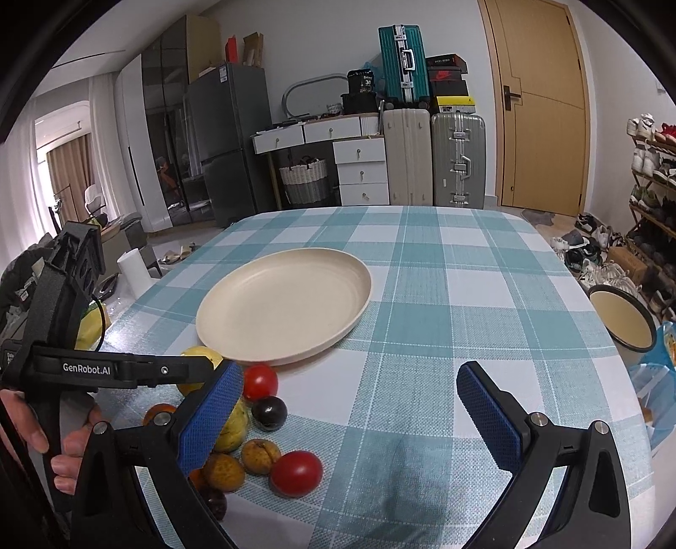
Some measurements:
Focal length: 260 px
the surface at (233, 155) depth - 1677 millimeters
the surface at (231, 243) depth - 490 millimeters
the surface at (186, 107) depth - 1581 millimeters
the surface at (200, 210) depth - 2237 millimeters
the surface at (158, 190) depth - 2167 millimeters
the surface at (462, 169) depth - 1369 millimeters
